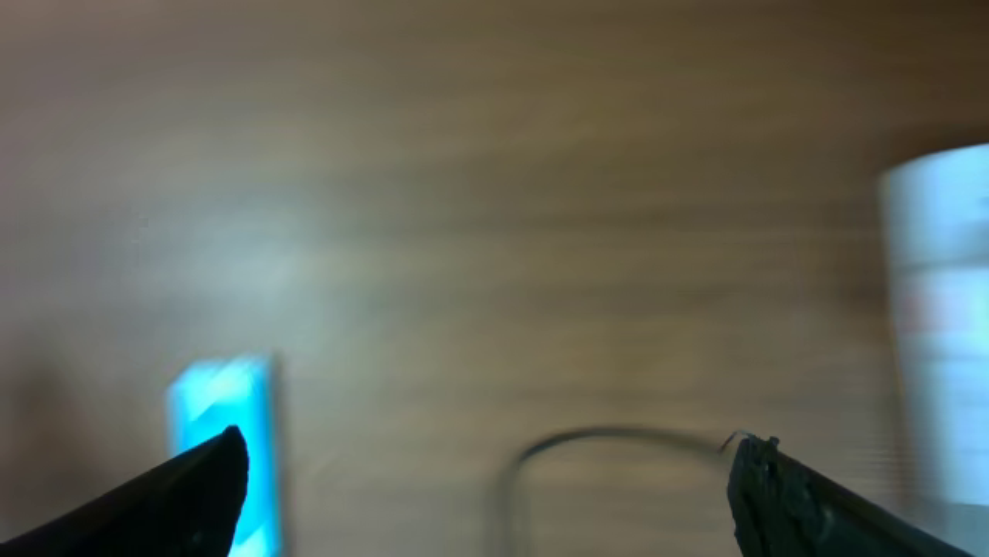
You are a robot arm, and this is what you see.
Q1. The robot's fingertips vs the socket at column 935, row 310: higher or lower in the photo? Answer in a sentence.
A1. The robot's fingertips are lower in the photo.

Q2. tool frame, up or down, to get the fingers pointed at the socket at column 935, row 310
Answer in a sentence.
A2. In the tool frame, pointing straight at the socket at column 935, row 310 requires the gripper to move down.

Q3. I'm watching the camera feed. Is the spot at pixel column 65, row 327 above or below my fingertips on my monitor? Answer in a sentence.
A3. In the image, the spot at pixel column 65, row 327 is above the fingertips.

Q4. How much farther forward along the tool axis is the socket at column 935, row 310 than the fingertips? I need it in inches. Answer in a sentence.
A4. Along the tool axis, the socket at column 935, row 310 sits beyond the tool tip by 5.5 inches.

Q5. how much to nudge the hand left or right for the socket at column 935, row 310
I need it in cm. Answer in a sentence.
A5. The left/right gap between the gripper fingers and the socket at column 935, row 310 measures 21.4 centimeters to the right.

